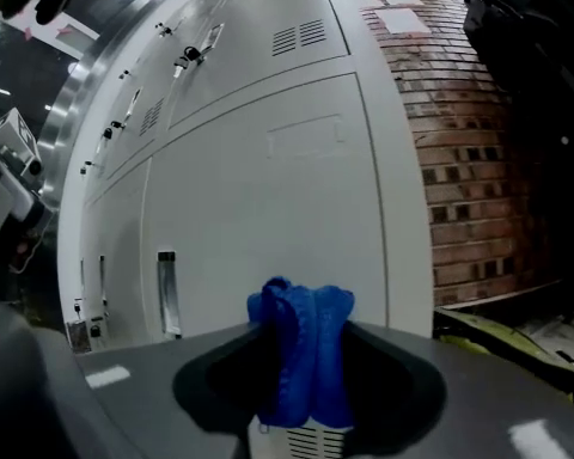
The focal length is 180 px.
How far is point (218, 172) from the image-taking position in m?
0.172

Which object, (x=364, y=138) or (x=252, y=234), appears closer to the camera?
(x=364, y=138)

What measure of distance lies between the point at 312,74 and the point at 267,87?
0.161ft

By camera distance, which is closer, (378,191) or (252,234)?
(378,191)

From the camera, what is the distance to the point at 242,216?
0.506 ft

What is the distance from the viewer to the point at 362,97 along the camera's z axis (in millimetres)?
122

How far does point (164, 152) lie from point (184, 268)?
0.170m

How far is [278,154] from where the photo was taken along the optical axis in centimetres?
14.7

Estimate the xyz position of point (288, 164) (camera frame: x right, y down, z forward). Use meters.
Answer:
(0.001, -0.053, 0.142)

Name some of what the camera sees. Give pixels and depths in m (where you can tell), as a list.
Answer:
- cloth (305, 344): 0.076 m
- brick wall (460, 112)

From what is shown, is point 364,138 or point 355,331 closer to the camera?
point 355,331

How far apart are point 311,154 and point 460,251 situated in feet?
1.848

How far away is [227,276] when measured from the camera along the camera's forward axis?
15.5 centimetres

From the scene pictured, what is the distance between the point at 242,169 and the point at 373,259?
134mm

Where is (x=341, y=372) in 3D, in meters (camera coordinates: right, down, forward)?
(0.026, 0.073, 0.074)

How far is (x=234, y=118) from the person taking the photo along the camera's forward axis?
0.174 metres

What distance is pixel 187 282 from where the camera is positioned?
17.7 cm

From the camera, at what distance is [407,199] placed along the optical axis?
103 millimetres
